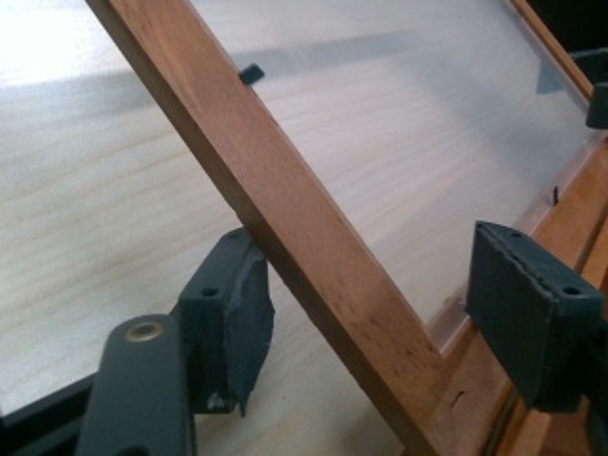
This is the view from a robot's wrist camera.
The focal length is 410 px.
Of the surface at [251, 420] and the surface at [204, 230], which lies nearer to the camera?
the surface at [251, 420]

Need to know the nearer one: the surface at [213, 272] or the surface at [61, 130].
the surface at [213, 272]

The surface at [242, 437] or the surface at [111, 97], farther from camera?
the surface at [111, 97]

